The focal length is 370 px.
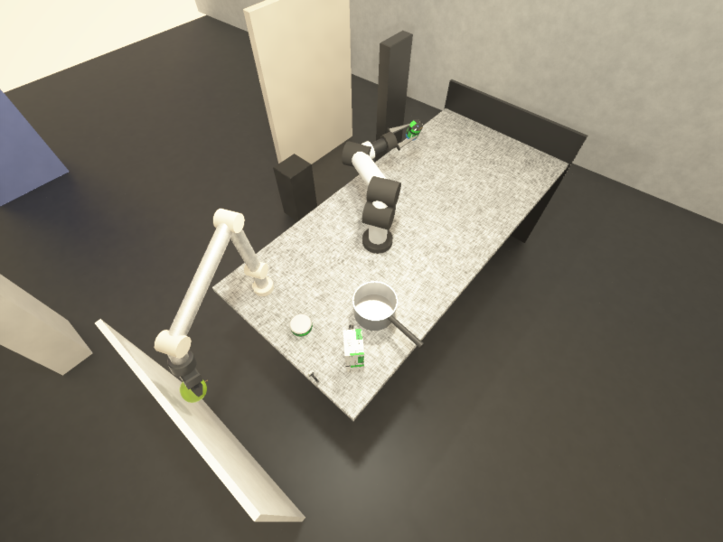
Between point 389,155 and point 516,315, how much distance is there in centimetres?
121.6

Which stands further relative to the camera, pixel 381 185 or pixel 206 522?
pixel 206 522

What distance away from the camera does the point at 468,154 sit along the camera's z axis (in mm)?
2019

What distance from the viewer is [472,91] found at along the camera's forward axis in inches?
82.22

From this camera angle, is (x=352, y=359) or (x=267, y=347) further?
(x=267, y=347)

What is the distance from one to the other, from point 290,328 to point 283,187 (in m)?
1.320

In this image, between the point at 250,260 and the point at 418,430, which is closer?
the point at 250,260

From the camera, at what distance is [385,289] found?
4.771 ft

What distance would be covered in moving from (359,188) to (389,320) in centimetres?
80.7

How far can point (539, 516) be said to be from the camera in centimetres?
164.3

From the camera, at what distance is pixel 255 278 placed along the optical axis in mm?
1425

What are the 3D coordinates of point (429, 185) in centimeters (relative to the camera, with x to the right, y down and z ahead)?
(35.1, -43.9, 188.1)

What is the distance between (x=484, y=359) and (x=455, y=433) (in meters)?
0.448

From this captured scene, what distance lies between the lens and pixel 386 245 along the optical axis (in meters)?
1.615

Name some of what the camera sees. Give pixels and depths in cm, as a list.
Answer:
- can [301, 325]: 139.3 cm
- box [353, 350]: 121.3 cm
- pot [378, 307]: 147.3 cm

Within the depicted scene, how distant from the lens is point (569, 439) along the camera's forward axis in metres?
1.823

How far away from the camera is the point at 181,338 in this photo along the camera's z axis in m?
1.018

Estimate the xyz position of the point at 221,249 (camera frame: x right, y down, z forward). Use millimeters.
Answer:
(-423, -64, 1108)
